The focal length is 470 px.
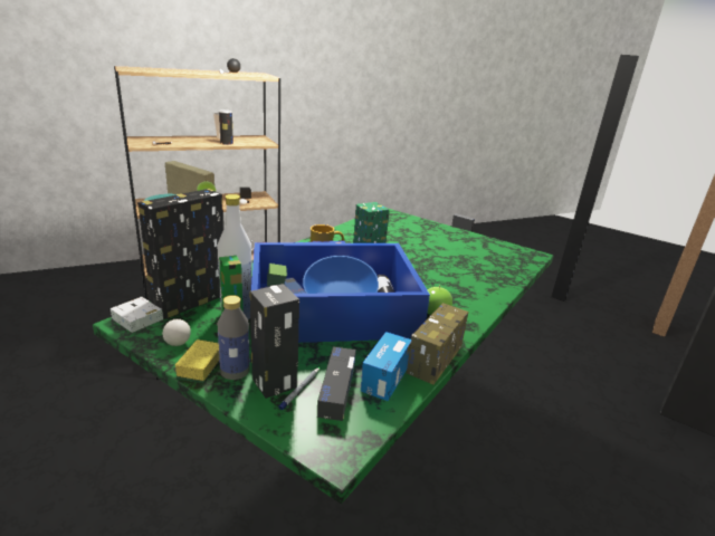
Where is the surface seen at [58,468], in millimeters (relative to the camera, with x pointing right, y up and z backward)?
(-1115, -748, -1768)

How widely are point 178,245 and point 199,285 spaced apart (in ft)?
0.423

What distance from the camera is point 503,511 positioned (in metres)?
1.740

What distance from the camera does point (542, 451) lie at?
2.020m

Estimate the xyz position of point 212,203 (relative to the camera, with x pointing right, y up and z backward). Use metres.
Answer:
(-0.343, 0.152, -1.122)

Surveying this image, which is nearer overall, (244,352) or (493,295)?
(244,352)

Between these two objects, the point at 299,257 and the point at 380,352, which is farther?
the point at 299,257

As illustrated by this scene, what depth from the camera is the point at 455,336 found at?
1.026 meters

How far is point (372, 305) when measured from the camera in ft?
3.510

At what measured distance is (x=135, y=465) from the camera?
1.806 m

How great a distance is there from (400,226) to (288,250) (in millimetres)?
655

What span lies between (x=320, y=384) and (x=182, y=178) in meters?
1.913

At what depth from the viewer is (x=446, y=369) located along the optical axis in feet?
3.387

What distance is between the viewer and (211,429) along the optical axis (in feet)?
6.549

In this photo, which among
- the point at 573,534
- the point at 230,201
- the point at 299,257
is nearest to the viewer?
the point at 230,201

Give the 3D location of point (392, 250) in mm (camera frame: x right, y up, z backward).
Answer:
(100, 49, -1340)

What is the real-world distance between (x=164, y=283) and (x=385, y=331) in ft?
1.717

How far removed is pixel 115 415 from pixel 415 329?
155.6 centimetres

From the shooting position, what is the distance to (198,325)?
3.652ft

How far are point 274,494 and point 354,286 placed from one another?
990 millimetres

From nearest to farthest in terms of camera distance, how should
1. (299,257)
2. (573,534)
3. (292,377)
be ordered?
1. (292,377)
2. (299,257)
3. (573,534)

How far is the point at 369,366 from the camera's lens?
2.993ft
